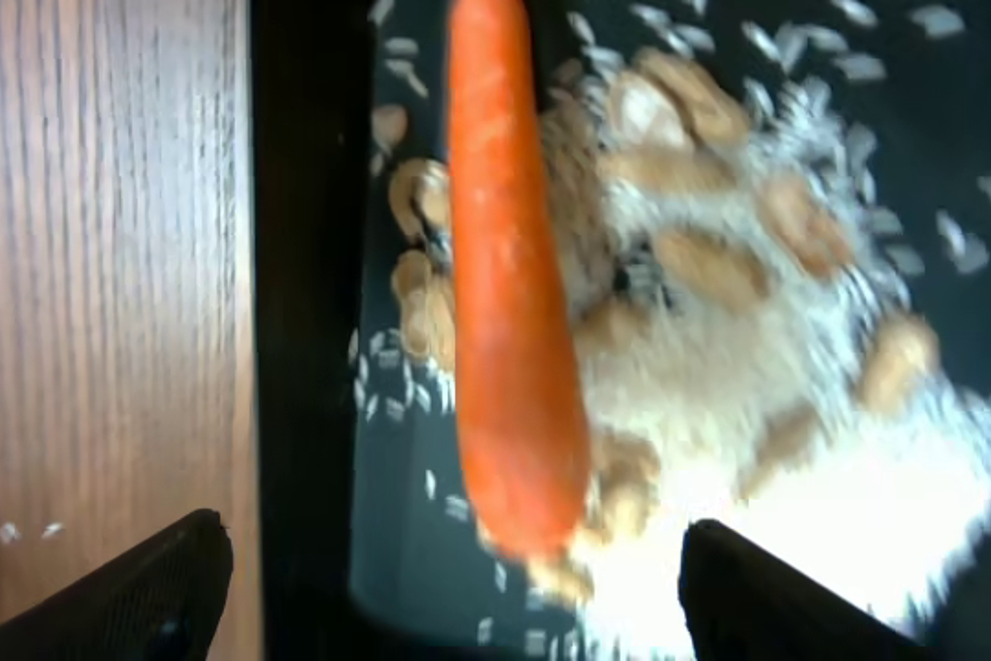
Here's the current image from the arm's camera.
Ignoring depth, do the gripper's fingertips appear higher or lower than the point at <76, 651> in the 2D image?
In the 2D image, the gripper's fingertips appear higher than the point at <76, 651>.
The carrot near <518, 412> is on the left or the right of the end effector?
The side of the gripper that the carrot near <518, 412> is on is the right.
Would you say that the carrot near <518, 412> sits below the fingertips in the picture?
No.
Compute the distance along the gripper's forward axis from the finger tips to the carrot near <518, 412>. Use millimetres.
The gripper's remaining advance to be level with the carrot near <518, 412> is 39 mm.
